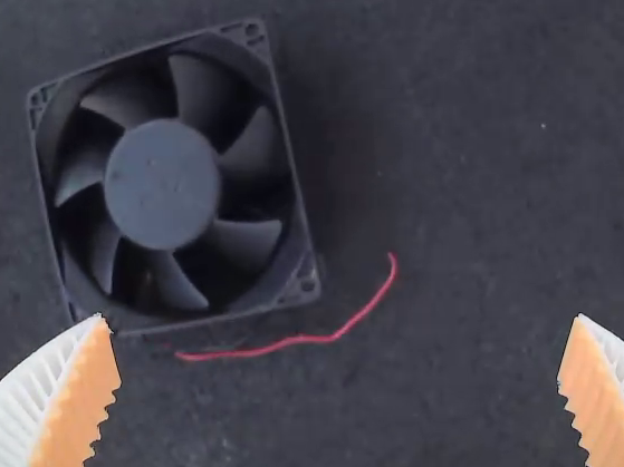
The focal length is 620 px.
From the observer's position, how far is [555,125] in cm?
21.6

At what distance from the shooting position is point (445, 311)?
8.88 inches

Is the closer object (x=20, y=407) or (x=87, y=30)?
(x=20, y=407)

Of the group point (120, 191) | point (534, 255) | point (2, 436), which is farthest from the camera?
point (534, 255)

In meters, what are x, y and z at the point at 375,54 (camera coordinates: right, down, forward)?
(0.023, -0.067, 0.219)

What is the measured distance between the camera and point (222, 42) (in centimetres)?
19.1

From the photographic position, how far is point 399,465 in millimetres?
233

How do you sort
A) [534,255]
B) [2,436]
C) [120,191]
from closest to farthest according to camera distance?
[2,436], [120,191], [534,255]

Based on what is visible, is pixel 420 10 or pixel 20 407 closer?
pixel 20 407

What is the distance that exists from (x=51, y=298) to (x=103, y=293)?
0.153 feet

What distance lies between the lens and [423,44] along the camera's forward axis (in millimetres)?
217

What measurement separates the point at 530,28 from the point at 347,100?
0.256 feet

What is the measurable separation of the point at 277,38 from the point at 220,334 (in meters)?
0.115

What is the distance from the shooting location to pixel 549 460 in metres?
0.229

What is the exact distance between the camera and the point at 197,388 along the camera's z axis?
0.236 meters

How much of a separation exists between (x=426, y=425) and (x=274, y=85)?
0.465 ft

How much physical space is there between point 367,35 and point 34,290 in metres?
0.172

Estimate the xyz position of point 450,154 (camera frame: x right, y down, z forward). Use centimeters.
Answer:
(5.1, -2.9, 22.0)

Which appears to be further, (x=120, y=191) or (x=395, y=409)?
(x=395, y=409)

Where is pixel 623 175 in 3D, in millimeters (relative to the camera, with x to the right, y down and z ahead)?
(123, -23, 215)

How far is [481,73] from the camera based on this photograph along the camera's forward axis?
0.709 feet

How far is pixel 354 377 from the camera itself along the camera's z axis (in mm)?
231

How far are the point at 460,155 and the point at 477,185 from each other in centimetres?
1.3
